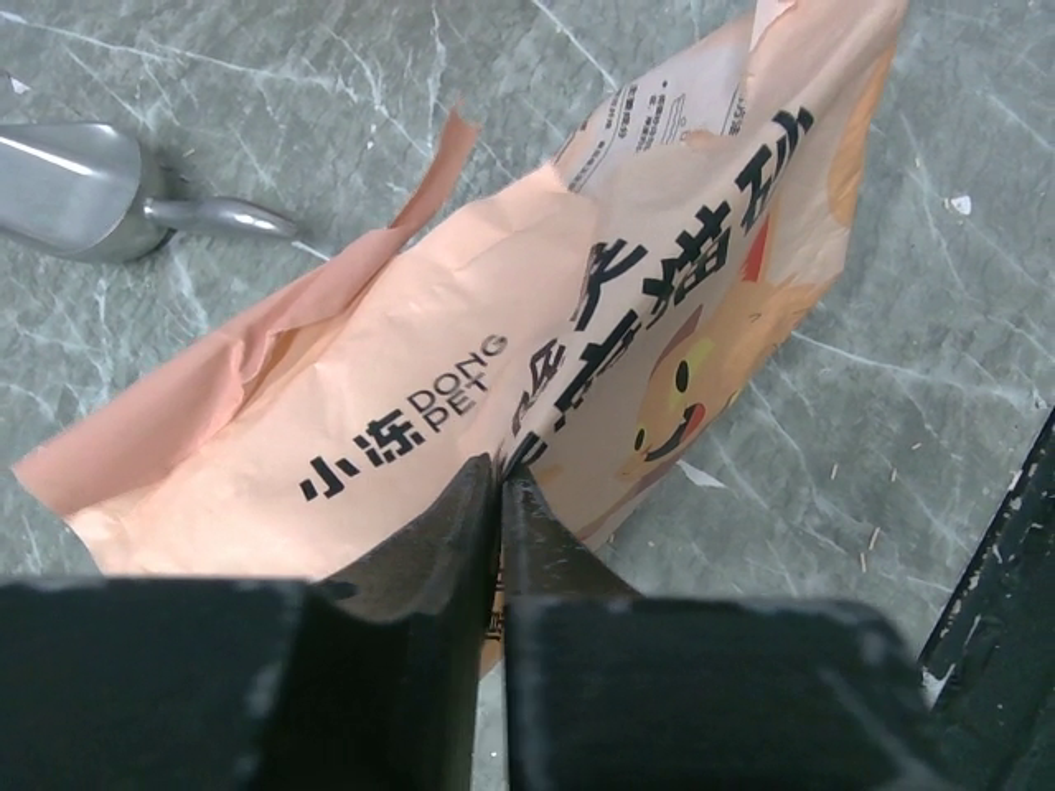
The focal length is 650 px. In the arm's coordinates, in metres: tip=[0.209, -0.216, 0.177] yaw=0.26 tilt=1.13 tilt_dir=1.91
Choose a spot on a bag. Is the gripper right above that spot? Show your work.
Bag: pixel (287, 485)
Spot straight below the gripper: (574, 519)
Error right in the picture ≈ -0.053 m
Error up in the picture ≈ -0.001 m
Picture right, in the arm's axes = (cos(yaw), sin(yaw)) = (cos(0.26), sin(0.26)) = (0.966, 0.257)
Picture up, in the arm's axes = (-sin(yaw), cos(yaw)) = (-0.257, 0.966)
Move = error right · picture right + error up · picture up = -0.053 · (0.966, 0.257) + (-0.001) · (-0.257, 0.966) = (-0.051, -0.015) m
Goal = tip + move = (0.209, -0.216) + (-0.051, -0.015) = (0.158, -0.231) m
Distance to move = √((-0.051)² + (-0.015)²) = 0.053 m
Lined up (within 0.02 m)? 0.053 ≥ 0.02, so no
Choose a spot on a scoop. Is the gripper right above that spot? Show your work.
Scoop: pixel (83, 190)
Spot straight below the gripper: (574, 519)
Error right in the picture ≈ -0.294 m
Error up in the picture ≈ 0.195 m
Picture right, in the arm's axes = (cos(yaw), sin(yaw)) = (cos(0.26), sin(0.26)) = (0.966, 0.257)
Picture up, in the arm's axes = (-sin(yaw), cos(yaw)) = (-0.257, 0.966)
Move = error right · picture right + error up · picture up = -0.294 · (0.966, 0.257) + 0.195 · (-0.257, 0.966) = (-0.334, 0.113) m
Goal = tip + move = (0.209, -0.216) + (-0.334, 0.113) = (-0.125, -0.103) m
Distance to move = √((-0.334)² + 0.113²) = 0.353 m
Lined up (within 0.02 m)? 0.353 ≥ 0.02, so no
